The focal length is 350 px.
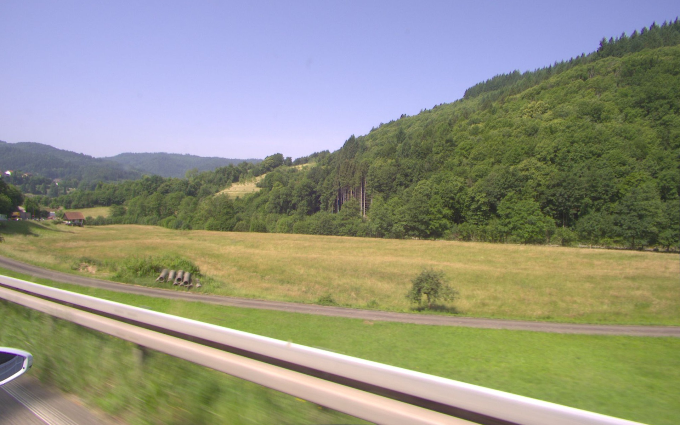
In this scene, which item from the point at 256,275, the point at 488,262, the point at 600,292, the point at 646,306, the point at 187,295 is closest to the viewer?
the point at 187,295

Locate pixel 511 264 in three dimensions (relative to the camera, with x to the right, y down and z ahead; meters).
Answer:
(32.77, 8.42, 66.48)

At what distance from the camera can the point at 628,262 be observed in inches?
2605

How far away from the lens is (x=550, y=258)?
74288 millimetres

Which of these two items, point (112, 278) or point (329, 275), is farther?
point (329, 275)

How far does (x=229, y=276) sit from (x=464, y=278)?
3619cm

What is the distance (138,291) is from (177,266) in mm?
7341

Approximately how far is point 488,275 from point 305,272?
28.5 metres

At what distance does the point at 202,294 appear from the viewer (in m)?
37.6

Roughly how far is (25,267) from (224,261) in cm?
2955

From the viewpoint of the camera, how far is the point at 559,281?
48.4 metres

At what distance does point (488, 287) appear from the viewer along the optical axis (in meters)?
47.1

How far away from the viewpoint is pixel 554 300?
41.7 meters

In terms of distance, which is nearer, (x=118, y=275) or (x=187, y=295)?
(x=187, y=295)

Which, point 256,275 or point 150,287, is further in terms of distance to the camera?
point 256,275

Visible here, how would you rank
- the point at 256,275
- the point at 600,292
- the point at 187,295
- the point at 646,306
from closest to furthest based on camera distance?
1. the point at 187,295
2. the point at 646,306
3. the point at 600,292
4. the point at 256,275

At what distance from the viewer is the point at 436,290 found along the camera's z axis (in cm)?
3725

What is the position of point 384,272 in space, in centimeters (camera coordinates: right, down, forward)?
(700, 811, 5482)

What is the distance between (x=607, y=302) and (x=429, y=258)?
35.5 metres

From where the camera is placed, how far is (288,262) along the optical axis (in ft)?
209

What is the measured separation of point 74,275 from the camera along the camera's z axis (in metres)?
41.6

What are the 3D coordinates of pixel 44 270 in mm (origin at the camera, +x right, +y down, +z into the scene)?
(-35986, 6004, 42255)

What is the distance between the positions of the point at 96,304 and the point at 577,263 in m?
76.8
